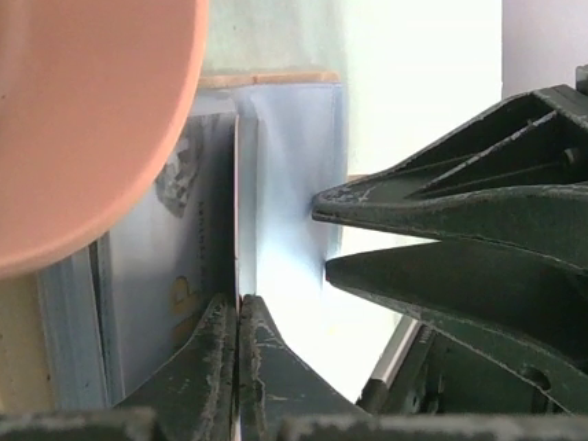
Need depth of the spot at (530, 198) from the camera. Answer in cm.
14.8
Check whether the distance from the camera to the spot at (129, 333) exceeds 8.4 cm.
yes
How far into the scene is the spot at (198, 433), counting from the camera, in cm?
6.7
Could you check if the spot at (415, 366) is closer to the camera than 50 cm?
yes
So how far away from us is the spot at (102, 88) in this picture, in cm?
9.0
